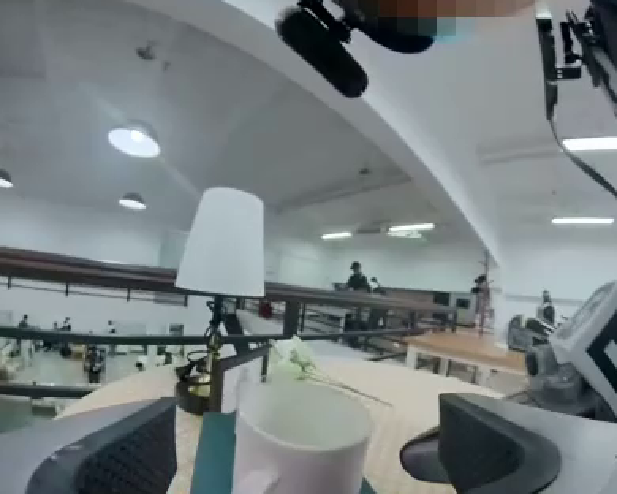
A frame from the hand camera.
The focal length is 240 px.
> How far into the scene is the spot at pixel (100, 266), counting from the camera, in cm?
55.9 cm.
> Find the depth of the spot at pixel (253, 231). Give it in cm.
38.9 cm.
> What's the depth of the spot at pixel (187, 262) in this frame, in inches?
13.6 in.
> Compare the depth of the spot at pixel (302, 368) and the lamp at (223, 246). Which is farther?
The spot at pixel (302, 368).
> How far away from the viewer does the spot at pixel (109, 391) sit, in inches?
10.3 in.
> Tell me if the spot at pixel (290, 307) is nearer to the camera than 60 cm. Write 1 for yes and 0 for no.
0
